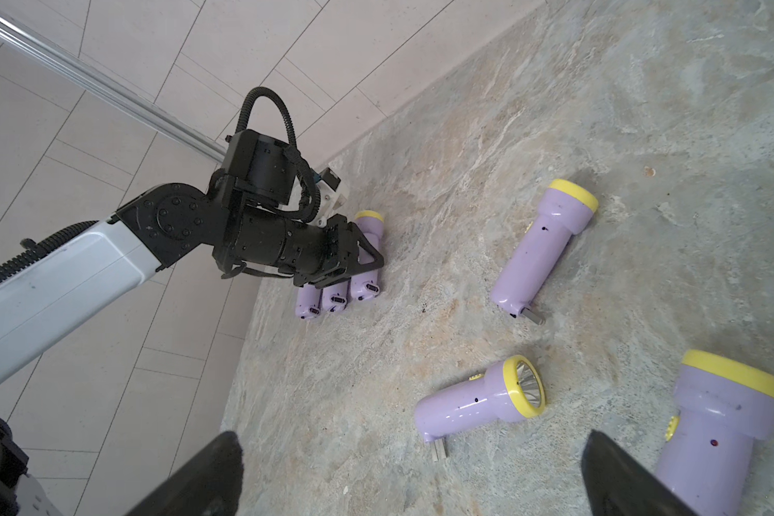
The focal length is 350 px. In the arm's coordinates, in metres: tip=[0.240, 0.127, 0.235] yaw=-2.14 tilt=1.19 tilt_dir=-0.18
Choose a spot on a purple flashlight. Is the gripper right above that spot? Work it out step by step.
Purple flashlight: at (568, 207)
Spot straight below the gripper: (640, 476)
Offset right in the image ~ 0.012 m, after correcting for the viewing angle (in raw pixels, the point is left of the landing spot)
Offset up in the image ~ 0.186 m
Image right, in the arm's axes = (cos(yaw), sin(yaw)) = (cos(-2.14), sin(-2.14)) = (-0.539, -0.842)
Image up, in the arm's axes = (-sin(yaw), cos(yaw)) = (0.842, -0.539)
Move = offset right * image right + offset up * image up = 0.012 * (-0.539, -0.842) + 0.186 * (0.842, -0.539) = (0.150, -0.110) m
Target = tip + move = (0.240, 0.127) + (0.150, -0.110) = (0.390, 0.017) m
Length of the move = sqrt(0.150**2 + (-0.110)**2) = 0.186 m
Lined up (within 0.02 m)? 0.186 >= 0.02, so no
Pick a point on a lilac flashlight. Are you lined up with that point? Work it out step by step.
Lilac flashlight: at (730, 398)
Spot straight below the gripper: (640, 476)
Offset right in the image ~ 0.064 m
Offset up in the image ~ 0.032 m
Image right, in the arm's axes = (cos(yaw), sin(yaw)) = (cos(-2.14), sin(-2.14)) = (-0.539, -0.842)
Image up, in the arm's axes = (-sin(yaw), cos(yaw)) = (0.842, -0.539)
Move = offset right * image right + offset up * image up = 0.064 * (-0.539, -0.842) + 0.032 * (0.842, -0.539) = (-0.008, -0.071) m
Target = tip + move = (0.240, 0.127) + (-0.008, -0.071) = (0.232, 0.056) m
Length of the move = sqrt((-0.008)**2 + (-0.071)**2) = 0.071 m
Lined up (within 0.02 m)? 0.071 >= 0.02, so no
